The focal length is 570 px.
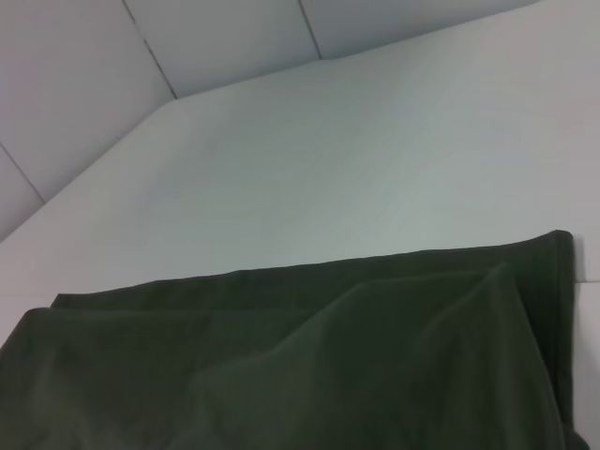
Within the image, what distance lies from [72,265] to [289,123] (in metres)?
0.355

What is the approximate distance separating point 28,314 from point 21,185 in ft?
1.301

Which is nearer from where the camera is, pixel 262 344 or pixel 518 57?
pixel 262 344

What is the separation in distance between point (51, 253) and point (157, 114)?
0.474m

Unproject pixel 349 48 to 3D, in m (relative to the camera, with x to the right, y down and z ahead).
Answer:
(0.076, -0.309, 0.988)

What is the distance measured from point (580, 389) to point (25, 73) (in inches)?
38.66

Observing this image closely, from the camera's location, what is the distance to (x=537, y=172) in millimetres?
487

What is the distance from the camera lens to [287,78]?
3.367 feet

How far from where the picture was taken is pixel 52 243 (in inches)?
32.33

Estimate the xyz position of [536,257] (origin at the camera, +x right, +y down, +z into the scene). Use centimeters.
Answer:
(16.0, 2.1, 39.5)

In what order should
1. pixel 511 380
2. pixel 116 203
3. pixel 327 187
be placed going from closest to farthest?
pixel 511 380 < pixel 327 187 < pixel 116 203

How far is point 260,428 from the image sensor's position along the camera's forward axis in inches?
14.66

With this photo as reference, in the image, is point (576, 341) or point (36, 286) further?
point (36, 286)

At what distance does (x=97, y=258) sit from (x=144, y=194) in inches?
5.90

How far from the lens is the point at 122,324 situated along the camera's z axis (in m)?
0.555

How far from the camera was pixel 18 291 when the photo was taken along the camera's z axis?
72.8cm

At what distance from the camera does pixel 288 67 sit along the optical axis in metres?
1.068

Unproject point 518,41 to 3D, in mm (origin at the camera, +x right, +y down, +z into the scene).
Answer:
(276, -240, 743)

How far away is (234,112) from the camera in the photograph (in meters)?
0.986

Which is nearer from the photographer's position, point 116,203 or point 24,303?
point 24,303

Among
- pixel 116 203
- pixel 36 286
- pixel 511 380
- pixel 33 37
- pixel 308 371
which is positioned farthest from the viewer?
pixel 33 37

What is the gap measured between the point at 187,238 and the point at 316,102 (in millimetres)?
327

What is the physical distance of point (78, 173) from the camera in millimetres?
1061
